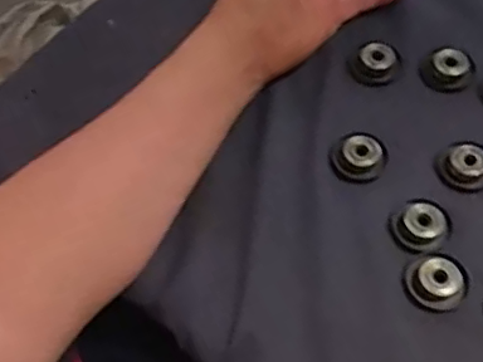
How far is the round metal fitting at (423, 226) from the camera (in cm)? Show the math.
Endpoints: (388, 226), (450, 226)
Real span: about 3.5 cm
Span in the image = 450 - 388 = 62 px
Focal length: about 700 px
Distance = focal length * real span / span in the image = 700 * 3.5 / 62 = 39.5 cm
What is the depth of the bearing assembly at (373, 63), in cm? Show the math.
Endpoints: (348, 62), (399, 62)
Real span: about 3.2 cm
Span in the image = 399 - 348 = 51 px
Distance = focal length * real span / span in the image = 700 * 3.2 / 51 = 43.9 cm
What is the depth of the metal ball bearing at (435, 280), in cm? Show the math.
Endpoints: (403, 283), (467, 283)
Real span: about 3.4 cm
Span in the image = 467 - 403 = 64 px
Distance = focal length * real span / span in the image = 700 * 3.4 / 64 = 37.2 cm
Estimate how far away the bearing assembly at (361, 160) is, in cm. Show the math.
Endpoints: (330, 157), (386, 157)
Real span: about 3.4 cm
Span in the image = 386 - 330 = 56 px
Distance = focal length * real span / span in the image = 700 * 3.4 / 56 = 42.5 cm
